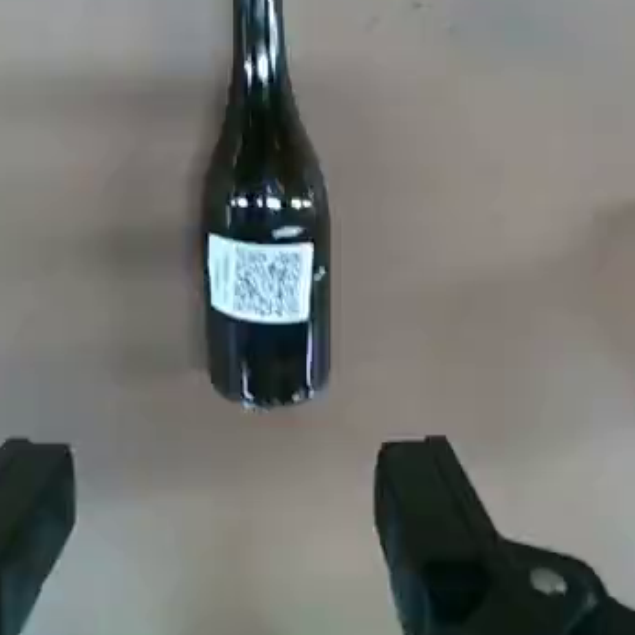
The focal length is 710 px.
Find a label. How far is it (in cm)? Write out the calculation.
Position in the image: (265, 279)
Edge pixels: (208, 275), (310, 285)
Size in the image = √((310 - 208)² + (285 - 275)²) = 102 px
Actual size ≈ 6.4 cm
Depth = focal length · actual size / size in the image = 710 · 6.4 / 102 = 44.5 cm
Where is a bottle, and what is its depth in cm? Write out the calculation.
Position in the image: (268, 224)
Edge pixels: (208, 169), (320, 169)
Size in the image = 320 - 208 = 112 px
Actual size ≈ 7.0 cm
Depth = focal length · actual size / size in the image = 710 · 7.0 / 112 = 44.4 cm
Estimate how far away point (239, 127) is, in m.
0.43
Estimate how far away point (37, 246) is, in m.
0.48
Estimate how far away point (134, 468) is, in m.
0.56
